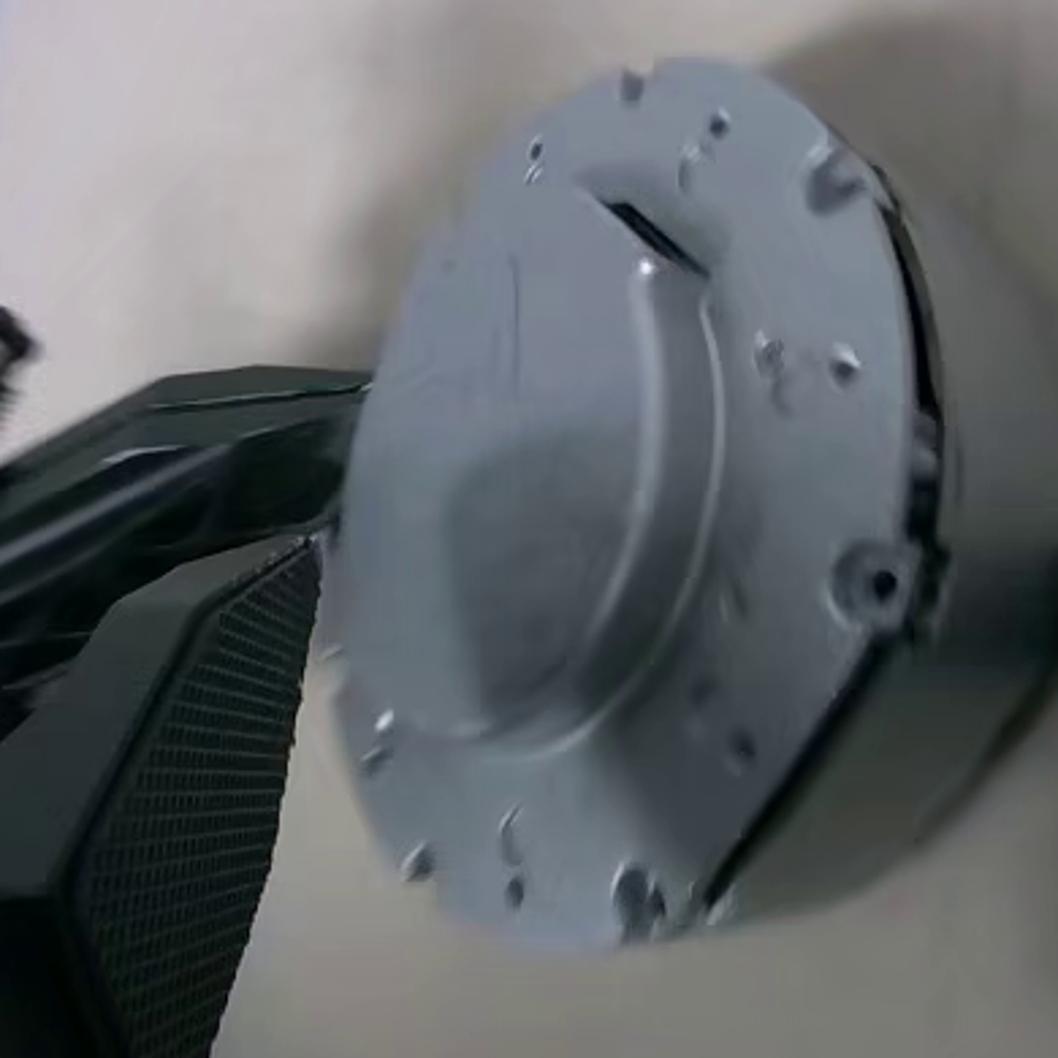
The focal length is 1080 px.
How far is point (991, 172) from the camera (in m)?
0.118
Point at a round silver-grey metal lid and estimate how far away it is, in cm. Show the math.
Location: (625, 557)
Edge pixels: (550, 944), (720, 66)
Size in the image = √((720 - 550)² + (944 - 66)²) = 894 px
Actual size ≈ 8.2 cm
Depth = focal length × actual size / size in the image = 1080 × 8.2 / 894 = 9.9 cm
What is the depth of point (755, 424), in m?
0.087
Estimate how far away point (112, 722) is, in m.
0.065
